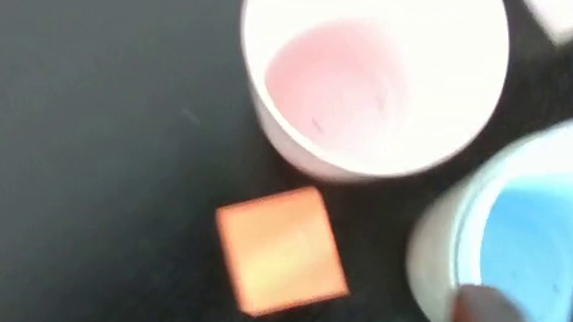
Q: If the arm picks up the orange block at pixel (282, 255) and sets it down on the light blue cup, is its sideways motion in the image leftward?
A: No
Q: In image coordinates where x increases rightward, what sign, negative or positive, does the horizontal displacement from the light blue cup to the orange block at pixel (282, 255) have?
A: Negative
